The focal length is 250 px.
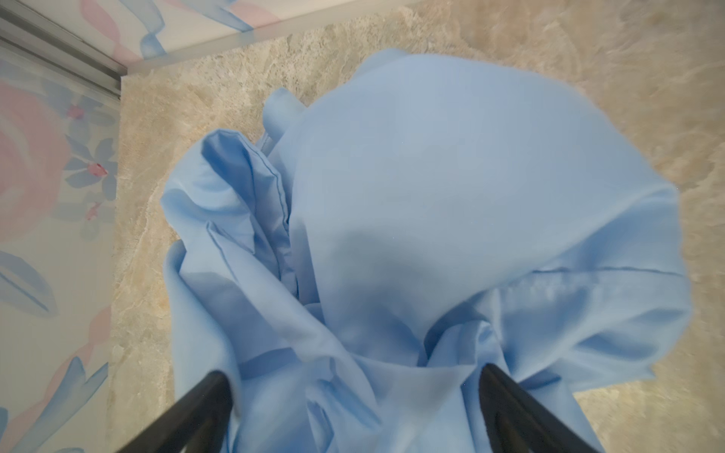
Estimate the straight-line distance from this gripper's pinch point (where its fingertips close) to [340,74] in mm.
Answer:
203

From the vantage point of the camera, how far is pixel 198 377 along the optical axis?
91 mm

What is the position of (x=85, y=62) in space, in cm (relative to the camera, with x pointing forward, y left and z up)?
(27.0, 29.1, 16.7)

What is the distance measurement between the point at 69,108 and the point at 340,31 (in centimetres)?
30.8

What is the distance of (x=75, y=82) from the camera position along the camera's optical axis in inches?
10.88

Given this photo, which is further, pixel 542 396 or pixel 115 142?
pixel 115 142

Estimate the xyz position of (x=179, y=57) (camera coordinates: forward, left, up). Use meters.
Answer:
(0.268, 0.190, 0.171)

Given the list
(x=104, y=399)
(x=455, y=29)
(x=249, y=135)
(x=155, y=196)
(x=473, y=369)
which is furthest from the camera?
(x=104, y=399)

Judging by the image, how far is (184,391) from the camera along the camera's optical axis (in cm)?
9.4

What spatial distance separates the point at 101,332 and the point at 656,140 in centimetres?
52.6

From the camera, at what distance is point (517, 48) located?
0.170 meters

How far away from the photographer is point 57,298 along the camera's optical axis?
0.868 ft

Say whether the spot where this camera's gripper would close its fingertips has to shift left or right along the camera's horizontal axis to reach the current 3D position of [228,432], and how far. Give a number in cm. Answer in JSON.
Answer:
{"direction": "left", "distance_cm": 4.5}

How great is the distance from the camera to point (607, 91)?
155mm

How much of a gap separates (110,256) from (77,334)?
0.274 ft

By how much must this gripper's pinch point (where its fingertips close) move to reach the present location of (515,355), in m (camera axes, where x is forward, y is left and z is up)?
(0.025, -0.075, -0.005)

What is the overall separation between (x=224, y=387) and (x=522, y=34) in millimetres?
246

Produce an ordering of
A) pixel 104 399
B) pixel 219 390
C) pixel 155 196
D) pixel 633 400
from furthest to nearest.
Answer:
1. pixel 104 399
2. pixel 155 196
3. pixel 633 400
4. pixel 219 390

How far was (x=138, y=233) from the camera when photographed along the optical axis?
0.256m

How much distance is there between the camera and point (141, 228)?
0.255m

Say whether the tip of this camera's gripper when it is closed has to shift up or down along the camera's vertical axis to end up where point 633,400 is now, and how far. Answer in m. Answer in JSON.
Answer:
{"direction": "down", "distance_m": 0.040}

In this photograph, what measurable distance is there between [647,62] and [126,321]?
1.489 feet

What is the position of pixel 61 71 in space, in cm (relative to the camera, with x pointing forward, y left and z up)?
(26.4, 30.9, 15.4)

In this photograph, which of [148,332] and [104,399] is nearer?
[148,332]

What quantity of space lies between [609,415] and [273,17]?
0.373 metres

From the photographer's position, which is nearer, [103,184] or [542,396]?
[542,396]

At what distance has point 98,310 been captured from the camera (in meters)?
0.297
